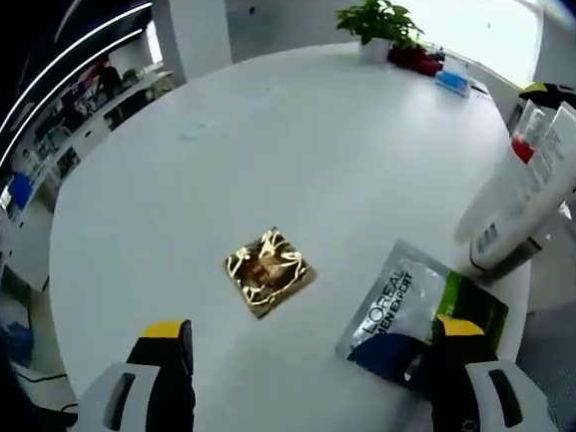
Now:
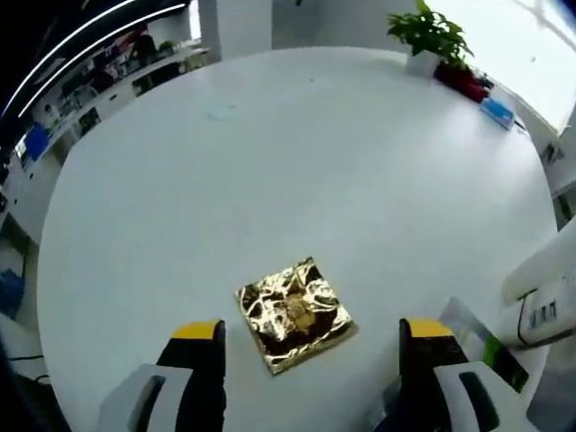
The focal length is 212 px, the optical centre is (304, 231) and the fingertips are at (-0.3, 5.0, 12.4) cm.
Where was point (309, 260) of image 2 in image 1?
[274, 229]
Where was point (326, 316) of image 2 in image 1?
[292, 267]
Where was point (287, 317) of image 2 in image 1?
[262, 273]
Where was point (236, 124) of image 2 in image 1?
[208, 139]
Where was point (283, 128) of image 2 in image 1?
[248, 135]
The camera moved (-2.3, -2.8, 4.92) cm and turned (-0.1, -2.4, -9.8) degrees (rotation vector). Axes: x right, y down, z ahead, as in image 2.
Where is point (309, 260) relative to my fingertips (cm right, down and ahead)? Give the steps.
Match in image 1: (274, 229)
Lens distortion: small
With the camera's turn undone = (274, 229) rotated by (0.1, 2.4, 9.8) degrees = (284, 224)
Shift in y = 224 - 260 = -36 px
Pixels from centre = 224 - 231 = -7 px
Depth = (focal length * move down - pixels from centre * move ahead) / shift = (212 * (-2.8) - (-7) * 4.92) / (-36) = (-593.6 - (-34.44)) / (-36) = -559.16 / (-36) = 15.5 cm
Right of the camera = (x - centre x) * depth / focal length = (309 - 304) * 15.5 / 212 = 0.4 cm
Down from the camera = (y - centre y) * depth / focal length = (260 - 231) * 15.5 / 212 = 2.1 cm
From the fingertips = (right, down, depth) - fingertips = (0.4, 2.1, 15.5) - (-0.3, 5.0, 12.4) = (0.7, -2.9, 3.1) cm
Would closing now pinch that exact spot? no
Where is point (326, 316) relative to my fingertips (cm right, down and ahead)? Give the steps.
Match in image 1: (292, 267)
Lens distortion: too large to triangulate
Depth by eye ~ 13.1 cm
Right of the camera ~ 1.4 cm
Down from the camera ~ 5.6 cm
From the fingertips = (right, down, depth) - fingertips = (1.4, 5.6, 13.1) - (-0.3, 5.0, 12.4) = (1.7, 0.6, 0.7) cm
Would closing now pinch that exact spot? maybe
